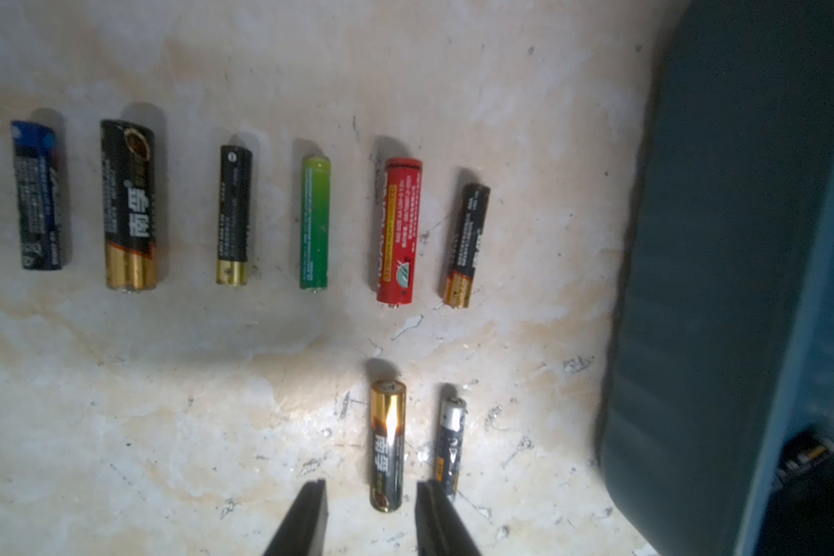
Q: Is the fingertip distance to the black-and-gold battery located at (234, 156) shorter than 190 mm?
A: Yes.
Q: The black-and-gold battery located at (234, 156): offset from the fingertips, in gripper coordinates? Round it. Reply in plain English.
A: The TCP reaches the black-and-gold battery located at (234, 156) after a tool-frame translation of 5 cm left, 8 cm up and 6 cm forward.
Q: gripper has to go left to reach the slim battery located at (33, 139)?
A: Yes.
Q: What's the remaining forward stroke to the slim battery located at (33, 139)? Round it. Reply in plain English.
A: For the fingertips to be even with the slim battery located at (33, 139), the arm must advance 5 cm.
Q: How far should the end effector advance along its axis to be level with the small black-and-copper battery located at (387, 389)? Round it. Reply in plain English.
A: The remaining forward travel before the fingers are even with the small black-and-copper battery located at (387, 389) is 4 cm.
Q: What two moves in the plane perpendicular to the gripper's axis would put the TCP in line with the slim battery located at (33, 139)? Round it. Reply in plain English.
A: Aligning the claw with the slim battery located at (33, 139) in the tool frame takes 10 cm left and 8 cm up.
